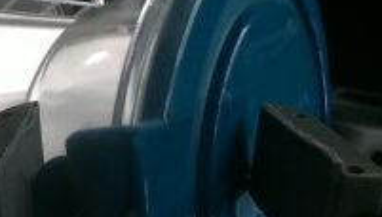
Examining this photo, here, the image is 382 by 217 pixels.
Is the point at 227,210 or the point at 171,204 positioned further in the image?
the point at 227,210

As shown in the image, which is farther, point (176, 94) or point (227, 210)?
point (227, 210)

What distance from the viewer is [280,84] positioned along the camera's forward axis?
0.487ft

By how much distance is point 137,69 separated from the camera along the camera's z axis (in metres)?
0.093

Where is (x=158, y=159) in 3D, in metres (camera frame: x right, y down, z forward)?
(-0.007, 0.010, 0.082)

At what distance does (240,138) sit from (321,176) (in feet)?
0.102

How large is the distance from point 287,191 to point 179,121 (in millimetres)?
30

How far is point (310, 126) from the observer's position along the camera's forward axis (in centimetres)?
9.7

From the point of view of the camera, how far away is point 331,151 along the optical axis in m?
0.084

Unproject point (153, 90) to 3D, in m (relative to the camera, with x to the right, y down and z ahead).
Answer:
(-0.008, -0.004, 0.088)

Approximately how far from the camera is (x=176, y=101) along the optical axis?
87mm

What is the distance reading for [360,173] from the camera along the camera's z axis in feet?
0.258

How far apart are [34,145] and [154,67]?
0.038 m

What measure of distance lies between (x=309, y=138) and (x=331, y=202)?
0.015 metres

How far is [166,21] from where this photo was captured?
0.310 ft

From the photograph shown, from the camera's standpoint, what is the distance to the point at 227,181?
0.106 metres

